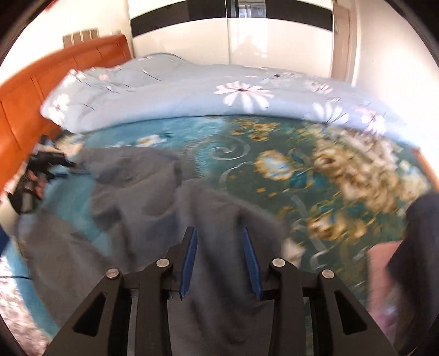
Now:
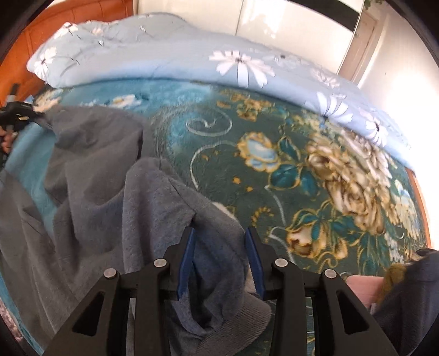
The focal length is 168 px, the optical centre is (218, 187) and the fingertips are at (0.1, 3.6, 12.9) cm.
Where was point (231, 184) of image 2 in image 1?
[257, 193]
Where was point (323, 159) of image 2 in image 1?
[329, 159]
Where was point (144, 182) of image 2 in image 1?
[193, 196]
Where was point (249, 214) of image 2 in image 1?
[276, 213]
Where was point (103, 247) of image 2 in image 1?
[158, 253]
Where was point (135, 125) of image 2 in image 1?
[168, 158]
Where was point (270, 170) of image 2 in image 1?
[286, 177]
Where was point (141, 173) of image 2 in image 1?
[189, 189]
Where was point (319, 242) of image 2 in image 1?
[339, 225]
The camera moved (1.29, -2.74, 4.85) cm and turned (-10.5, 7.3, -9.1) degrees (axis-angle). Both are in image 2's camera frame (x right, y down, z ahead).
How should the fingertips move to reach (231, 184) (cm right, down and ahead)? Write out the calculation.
Match in image 1: (257, 193)
Lens distortion: small
With the camera's turn undone = (257, 193) rotated by (10.5, -7.3, 9.1) degrees = (236, 167)
Shift in y = 167 - 184 = -17 px
Pixels from centre = 167 - 187 = -20 px
Depth = (focal length × move down - pixels from centre × move ahead) / shift = (168 × (-2.74) - (-20) × 4.85) / (-17) = (-460.32 - (-97)) / (-17) = -363.32 / (-17) = 21.4 cm
Right of the camera = (x - centre x) × depth / focal length = (231 - 218) × 21.4 / 168 = 1.7 cm
Down from the camera = (y - centre y) × depth / focal length = (184 - 187) × 21.4 / 168 = -0.4 cm
From the fingertips = (right, down, depth) - fingertips = (1.7, -0.4, 21.4) - (0.1, 3.6, 12.9) = (1.6, -4.0, 8.5) cm
Would the fingertips close on that exact spot? no
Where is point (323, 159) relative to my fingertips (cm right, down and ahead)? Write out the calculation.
Match in image 1: (329, 159)
Lens distortion: too large to triangulate
Depth ≈ 26.9 cm
Right of the camera ≈ 19.7 cm
Down from the camera ≈ -5.3 cm
From the fingertips = (right, down, depth) - fingertips = (19.7, -5.3, 26.9) - (0.1, 3.6, 12.9) = (19.6, -8.9, 14.0) cm
Would the fingertips close on that exact spot? no
